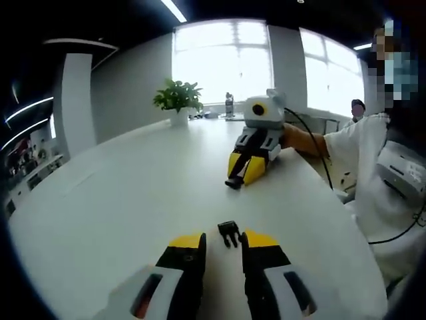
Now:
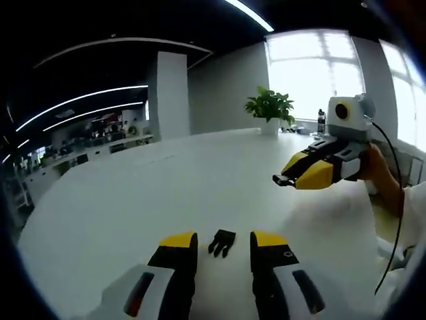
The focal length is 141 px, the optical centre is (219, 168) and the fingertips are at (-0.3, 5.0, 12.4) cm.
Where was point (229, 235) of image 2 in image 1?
[229, 225]
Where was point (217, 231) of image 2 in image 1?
[217, 227]
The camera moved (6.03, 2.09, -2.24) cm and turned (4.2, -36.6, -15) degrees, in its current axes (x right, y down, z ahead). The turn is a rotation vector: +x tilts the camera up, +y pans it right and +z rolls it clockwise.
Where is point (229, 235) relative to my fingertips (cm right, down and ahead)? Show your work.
Match in image 1: (229, 225)
Lens distortion: small
Without the rotation = (229, 225) rotated by (-4.2, 36.6, 15) degrees = (316, 270)
Shift in x = 316 − 229 = 87 px
Pixels from centre = 316 − 219 = 97 px
Depth = (focal length × move right − pixels from centre × move ahead) ÷ shift = (141 × 6.03 − 97 × (-2.24)) ÷ 87 = (850.23 − (-217.28)) ÷ 87 = 1067.51 ÷ 87 = 12.3 cm
Right of the camera ≈ 0.9 cm
Down from the camera ≈ 6.4 cm
From the fingertips = (right, down, depth) − fingertips = (0.9, 6.4, 12.3) − (-0.3, 5.0, 12.4) = (1.2, 1.4, -0.1) cm
If I closed now, would that point be between the fingertips? maybe
